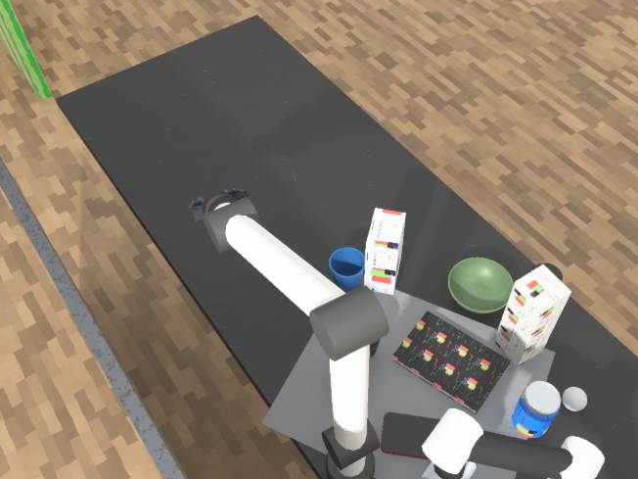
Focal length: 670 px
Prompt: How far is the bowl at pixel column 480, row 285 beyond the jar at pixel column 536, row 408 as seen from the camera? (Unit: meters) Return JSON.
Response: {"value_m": 0.29}

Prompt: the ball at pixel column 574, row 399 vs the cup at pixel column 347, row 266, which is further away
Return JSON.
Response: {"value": "cup"}

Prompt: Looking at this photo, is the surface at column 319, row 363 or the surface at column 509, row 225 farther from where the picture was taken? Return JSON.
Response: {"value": "surface at column 509, row 225"}

